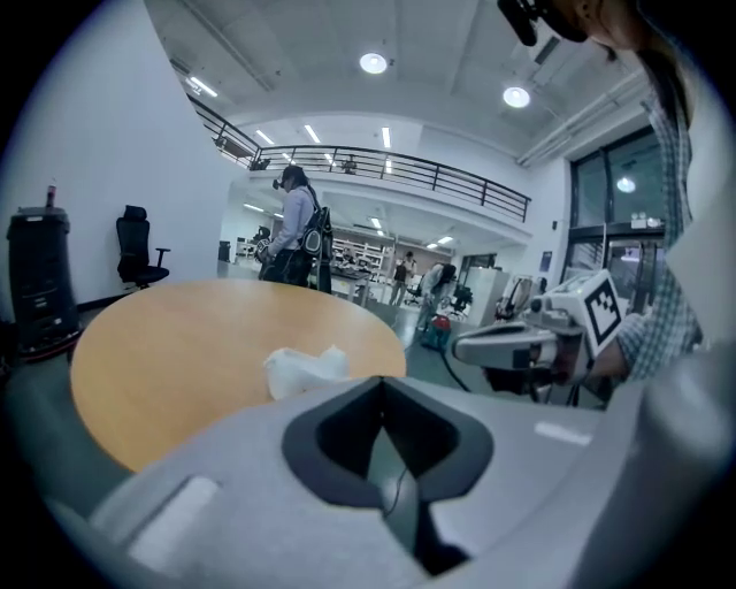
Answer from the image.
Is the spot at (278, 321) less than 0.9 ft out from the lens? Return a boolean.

False

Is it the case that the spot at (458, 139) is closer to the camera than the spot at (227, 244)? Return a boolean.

True

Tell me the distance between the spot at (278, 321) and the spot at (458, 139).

About 16.6 ft.

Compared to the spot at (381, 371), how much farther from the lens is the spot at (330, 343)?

I'd say 0.2 ft.

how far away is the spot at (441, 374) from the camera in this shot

Estimated at 5.4 ft.

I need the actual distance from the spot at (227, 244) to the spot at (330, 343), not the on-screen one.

The distance is about 18.2 ft.

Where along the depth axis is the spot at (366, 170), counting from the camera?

I'd estimate 10.8 ft.

